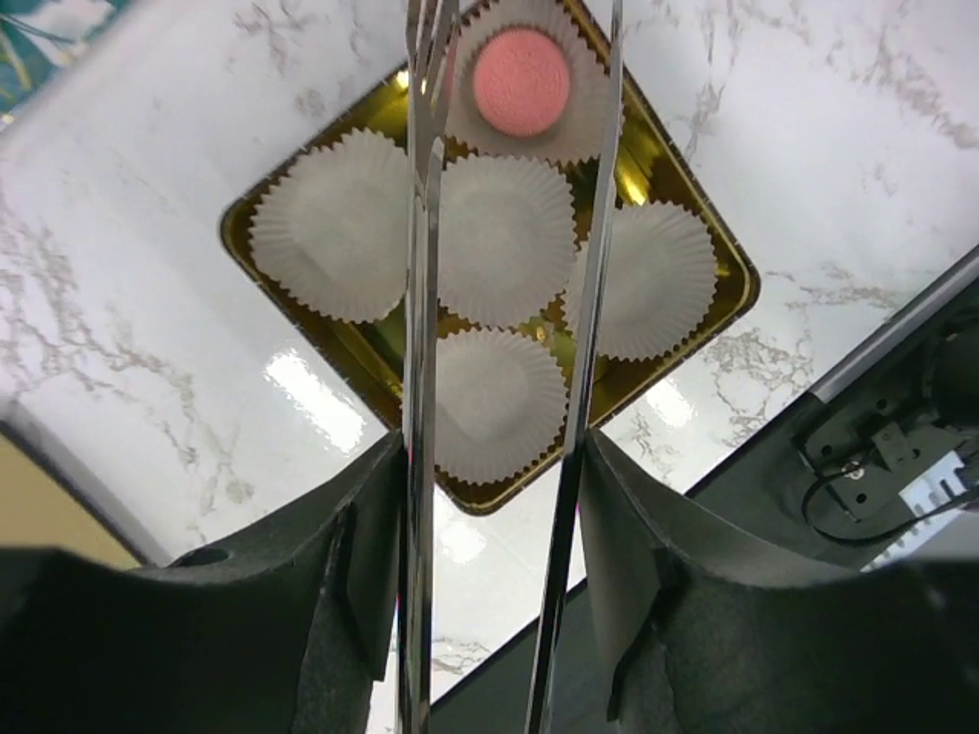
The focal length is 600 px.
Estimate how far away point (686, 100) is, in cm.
29.5
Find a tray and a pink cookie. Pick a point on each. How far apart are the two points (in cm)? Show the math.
Tray: at (361, 352), depth ≈ 27.6 cm
Pink cookie: at (522, 77), depth ≈ 26.7 cm
Offset across the image ≈ 14.3 cm
Depth offset = 27.6 − 26.7 = 0.9 cm
Total distance = √(offset across the image² + depth offset²) = √(14.3² + 0.9²) = 14.3 cm
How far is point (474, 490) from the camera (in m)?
0.281
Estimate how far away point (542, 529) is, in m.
0.334
